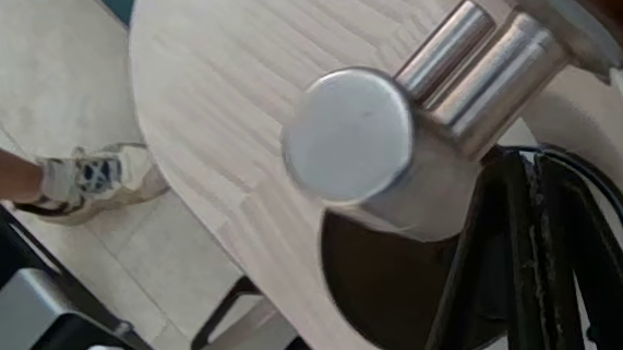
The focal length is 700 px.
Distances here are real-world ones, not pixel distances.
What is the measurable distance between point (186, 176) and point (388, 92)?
35.3 centimetres

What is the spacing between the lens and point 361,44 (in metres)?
0.421

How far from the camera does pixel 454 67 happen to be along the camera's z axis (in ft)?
0.446

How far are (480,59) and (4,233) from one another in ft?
1.700

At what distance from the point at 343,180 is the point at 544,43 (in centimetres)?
4.9

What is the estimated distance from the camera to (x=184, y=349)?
130.1 cm

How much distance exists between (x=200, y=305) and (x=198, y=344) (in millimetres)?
231

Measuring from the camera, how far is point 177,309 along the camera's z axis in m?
1.322

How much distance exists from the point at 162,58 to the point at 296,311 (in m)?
0.195

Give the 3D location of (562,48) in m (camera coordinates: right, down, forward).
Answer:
(0.049, -0.025, 0.133)

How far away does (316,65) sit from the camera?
1.422ft

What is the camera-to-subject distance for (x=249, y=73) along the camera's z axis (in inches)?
17.94

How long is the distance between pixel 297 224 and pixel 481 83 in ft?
0.951

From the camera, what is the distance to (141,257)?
1382 mm

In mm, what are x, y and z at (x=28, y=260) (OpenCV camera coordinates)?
(-202, 64, 567)

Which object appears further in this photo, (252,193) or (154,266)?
(154,266)

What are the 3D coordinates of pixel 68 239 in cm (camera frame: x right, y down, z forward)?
(-45.7, 12.8, 148.3)

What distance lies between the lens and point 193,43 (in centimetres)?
48.1

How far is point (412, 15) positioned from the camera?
1.342ft
